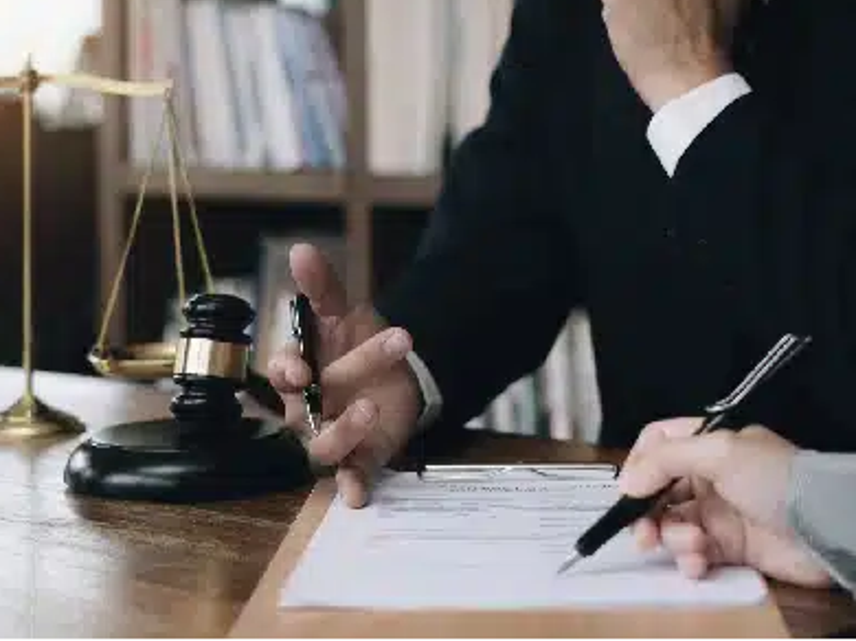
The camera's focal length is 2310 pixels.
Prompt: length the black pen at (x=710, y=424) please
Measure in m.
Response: Around 0.141m, longest side.

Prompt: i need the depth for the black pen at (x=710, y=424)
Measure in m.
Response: Approximately 1.006m.

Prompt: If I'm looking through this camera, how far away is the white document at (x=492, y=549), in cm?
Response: 98.0cm or so.

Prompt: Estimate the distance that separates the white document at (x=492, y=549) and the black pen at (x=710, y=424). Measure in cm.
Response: Around 11.2cm.

